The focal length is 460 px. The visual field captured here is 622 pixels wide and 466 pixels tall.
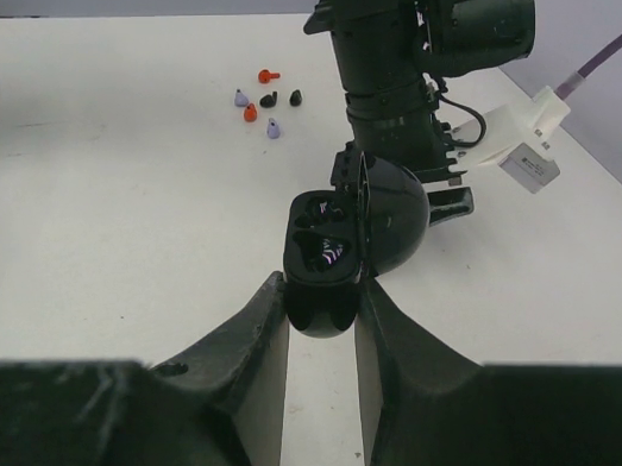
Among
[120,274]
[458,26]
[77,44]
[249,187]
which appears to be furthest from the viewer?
[77,44]

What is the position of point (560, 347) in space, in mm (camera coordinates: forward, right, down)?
(397, 220, 101)

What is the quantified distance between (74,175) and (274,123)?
205mm

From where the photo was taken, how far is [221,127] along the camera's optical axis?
0.503m

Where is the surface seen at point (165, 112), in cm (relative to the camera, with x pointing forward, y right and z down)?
(50.5, -15.7, -13.1)

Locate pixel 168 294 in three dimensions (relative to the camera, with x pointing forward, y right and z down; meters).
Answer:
(0.367, -0.112, 0.048)

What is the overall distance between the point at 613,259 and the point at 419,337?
0.488m

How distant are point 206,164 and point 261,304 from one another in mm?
370

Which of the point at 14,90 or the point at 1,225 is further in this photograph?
the point at 14,90

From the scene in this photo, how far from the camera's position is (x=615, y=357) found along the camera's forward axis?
401 mm

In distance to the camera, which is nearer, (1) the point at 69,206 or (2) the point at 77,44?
(1) the point at 69,206

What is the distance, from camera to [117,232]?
39.6 centimetres

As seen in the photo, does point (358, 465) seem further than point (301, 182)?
No

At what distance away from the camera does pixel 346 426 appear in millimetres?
325

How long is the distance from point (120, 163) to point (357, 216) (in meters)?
0.376

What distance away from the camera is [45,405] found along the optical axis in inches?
1.30

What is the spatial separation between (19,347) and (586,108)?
27.41 inches

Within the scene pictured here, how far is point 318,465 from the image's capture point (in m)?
0.306

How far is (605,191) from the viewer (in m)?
0.552

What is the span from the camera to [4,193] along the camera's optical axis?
0.402 metres

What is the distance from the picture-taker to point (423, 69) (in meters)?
0.284

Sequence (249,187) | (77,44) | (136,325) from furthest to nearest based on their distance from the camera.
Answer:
(77,44) > (249,187) > (136,325)

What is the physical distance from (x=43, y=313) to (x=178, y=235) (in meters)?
0.116
